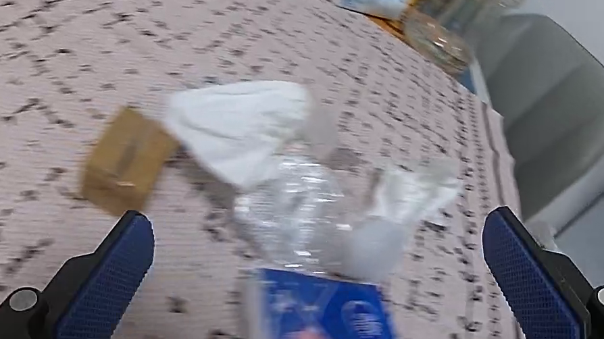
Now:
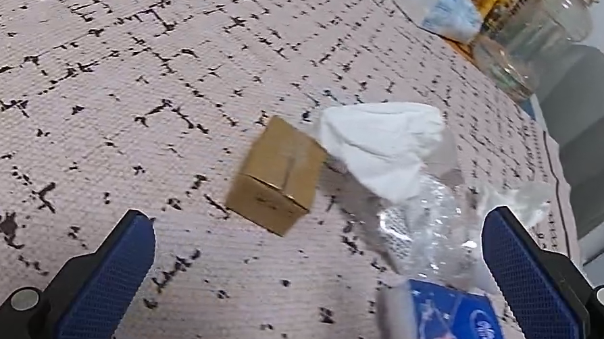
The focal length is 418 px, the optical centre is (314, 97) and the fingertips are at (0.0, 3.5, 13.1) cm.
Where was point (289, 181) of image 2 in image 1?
[126, 169]
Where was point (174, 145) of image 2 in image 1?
[37, 141]
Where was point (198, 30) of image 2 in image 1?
[79, 29]
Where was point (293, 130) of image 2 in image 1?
[140, 118]
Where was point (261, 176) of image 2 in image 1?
[99, 165]
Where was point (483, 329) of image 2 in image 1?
[363, 322]
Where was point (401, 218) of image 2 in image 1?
[268, 203]
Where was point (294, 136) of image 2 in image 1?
[140, 124]
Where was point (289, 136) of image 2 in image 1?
[133, 124]
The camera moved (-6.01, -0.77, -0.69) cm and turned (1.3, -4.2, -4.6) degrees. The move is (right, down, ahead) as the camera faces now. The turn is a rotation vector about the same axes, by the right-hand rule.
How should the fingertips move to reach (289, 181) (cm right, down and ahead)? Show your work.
Match in image 1: (126, 169)
Lens distortion: too large to triangulate
Depth by eye ≈ 17.8 cm
Right of the camera = (x − centre x) × depth ÷ focal length = (289 − 314) × 17.8 ÷ 418 = -1.1 cm
Down from the camera = (y − centre y) × depth ÷ focal length = (181 − 97) × 17.8 ÷ 418 = 3.6 cm
From the fingertips = (right, down, depth) − fingertips = (-1.1, 3.6, 17.8) − (0.0, 3.5, 13.1) = (-1.1, 0.1, 4.7) cm
Between the fingers? no
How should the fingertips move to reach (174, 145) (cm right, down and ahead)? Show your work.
Match in image 1: (37, 141)
Lens distortion: too large to triangulate
Depth by eye ≈ 19.0 cm
Right of the camera ≈ -6.7 cm
Down from the camera ≈ 2.3 cm
From the fingertips = (right, down, depth) − fingertips = (-6.7, 2.3, 19.0) − (0.0, 3.5, 13.1) = (-6.7, -1.2, 5.9) cm
Between the fingers? no
